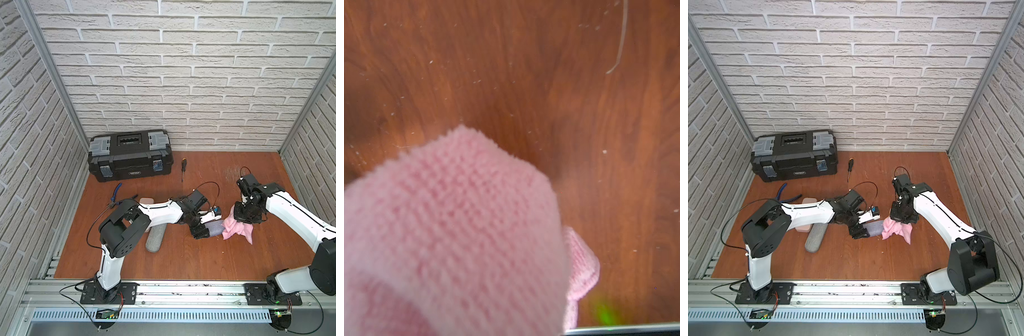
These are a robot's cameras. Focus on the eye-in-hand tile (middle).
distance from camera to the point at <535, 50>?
That's 14.4 cm.

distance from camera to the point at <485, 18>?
That's 13.5 cm.

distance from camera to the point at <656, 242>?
That's 20.7 cm.

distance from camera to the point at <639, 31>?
That's 14.2 cm.

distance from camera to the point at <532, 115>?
That's 16.0 cm.

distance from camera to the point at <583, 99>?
That's 15.7 cm.

